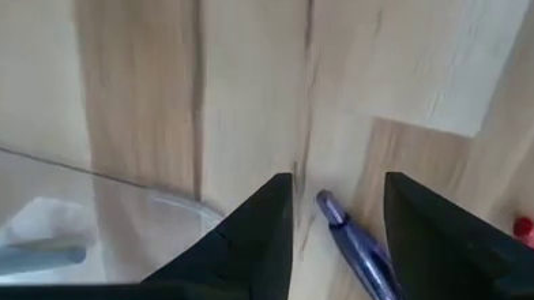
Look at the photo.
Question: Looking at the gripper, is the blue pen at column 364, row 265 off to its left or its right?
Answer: My answer: right.

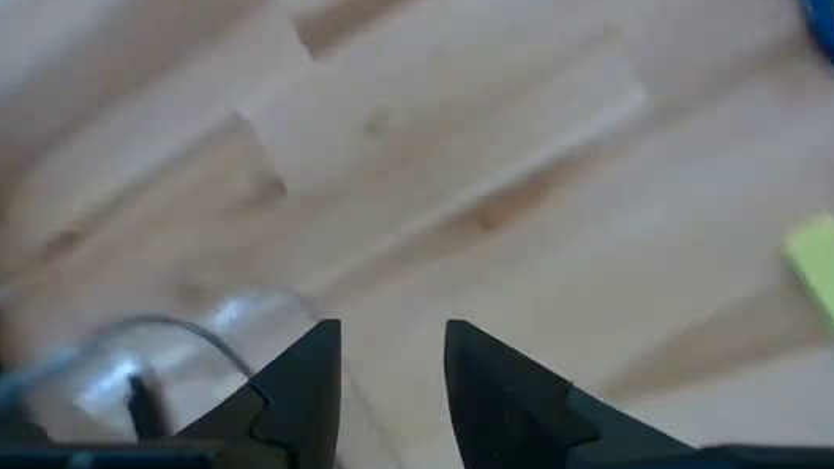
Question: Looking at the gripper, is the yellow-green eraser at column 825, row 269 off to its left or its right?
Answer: My answer: right.

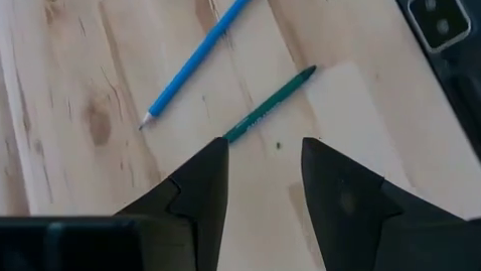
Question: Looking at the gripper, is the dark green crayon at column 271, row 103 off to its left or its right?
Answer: My answer: right.

